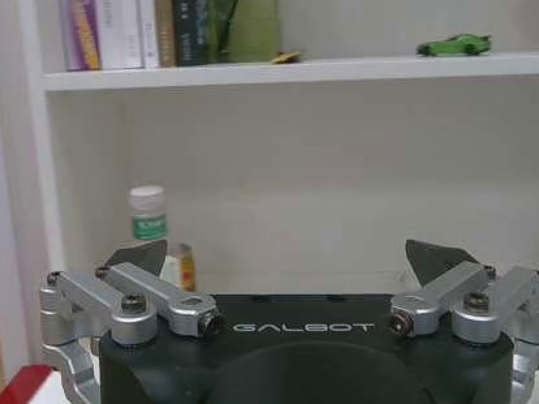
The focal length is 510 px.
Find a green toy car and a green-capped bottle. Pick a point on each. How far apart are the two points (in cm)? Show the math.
Green toy car: pixel (453, 44), depth ≈ 58.0 cm
Green-capped bottle: pixel (147, 215), depth ≈ 59.8 cm
Offset across the image ≈ 40.2 cm
Depth offset = 59.8 - 58.0 = 1.8 cm
Straight-line distance = √(offset across the image² + depth offset²) = √(40.2² + 1.8²) = 40.2 cm
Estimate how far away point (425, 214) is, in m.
0.797
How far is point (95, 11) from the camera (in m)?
0.601
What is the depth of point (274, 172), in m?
0.804
